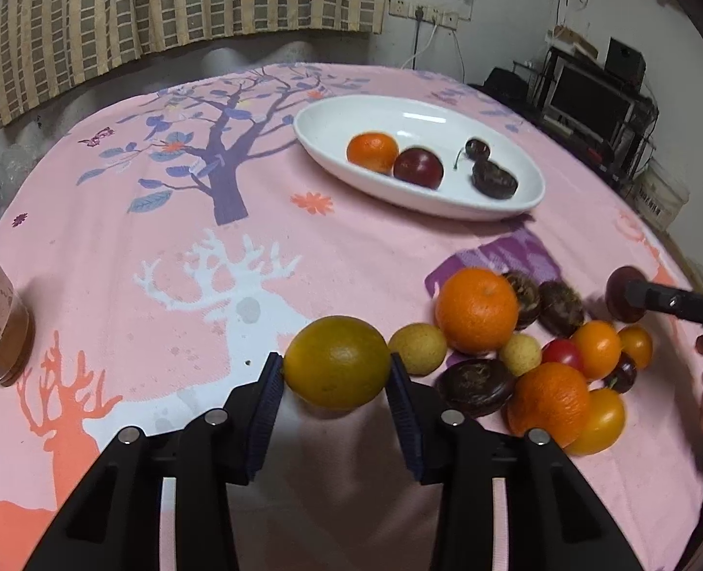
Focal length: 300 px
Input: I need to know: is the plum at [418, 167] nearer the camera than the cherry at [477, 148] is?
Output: yes
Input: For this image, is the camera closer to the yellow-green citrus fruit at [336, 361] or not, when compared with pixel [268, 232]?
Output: yes
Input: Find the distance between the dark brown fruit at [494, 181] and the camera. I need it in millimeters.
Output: 235 mm
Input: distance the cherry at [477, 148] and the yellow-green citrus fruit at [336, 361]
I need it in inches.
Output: 11.5 in
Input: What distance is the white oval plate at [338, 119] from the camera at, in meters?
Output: 0.303 m
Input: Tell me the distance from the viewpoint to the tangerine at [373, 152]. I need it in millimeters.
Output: 216 mm
